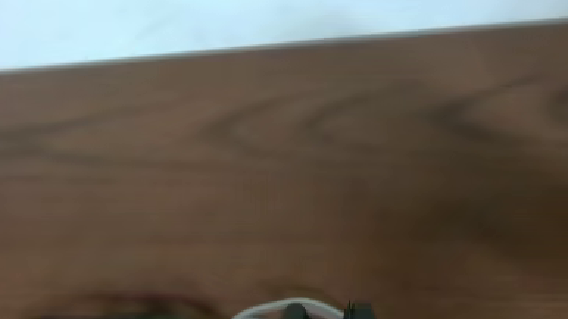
Compute the depth of pixel (336, 12) in camera coordinates. No need to be exact. Reply in plain English. Its depth is about 442mm.
Pixel (52, 265) from pixel (336, 12), distance? No need to be exact. Reply in plain English. It's about 324mm.
Quick one: depth of pixel (331, 255)? No need to be exact. Reply in plain English. Close to 350mm.
